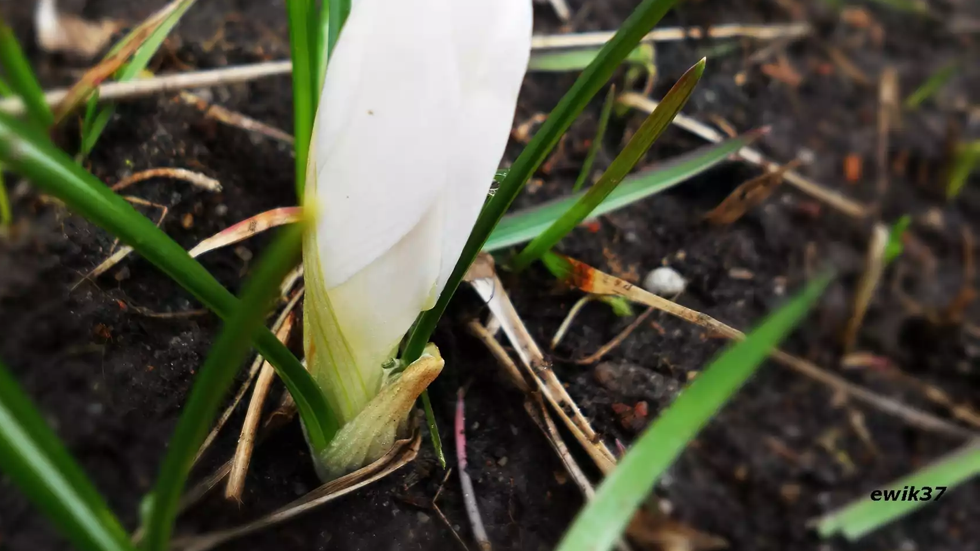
Input: Depth reading at the brown dead leaf at [748, 196]? (in millimetres) Reply in plain English.
Output: Its depth is about 105 millimetres.
